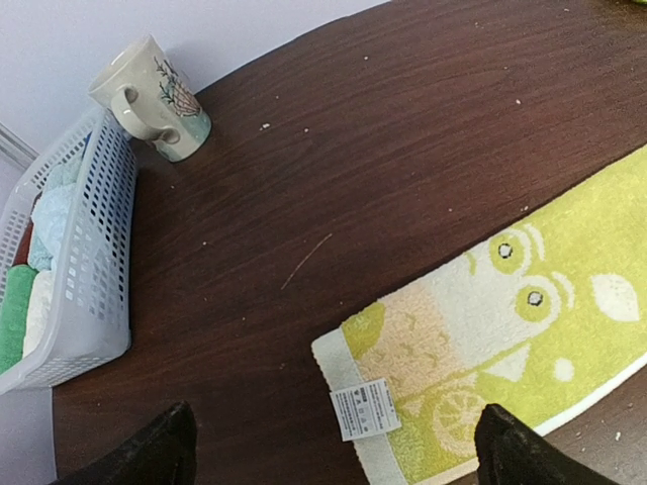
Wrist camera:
### Would the left arm have the shorter reach to the cream mug, if arms stood at the photo's left and right edges?
yes

### Would cropping away the right half of the photo leave the part of the towel at (529, 323) in it?
no

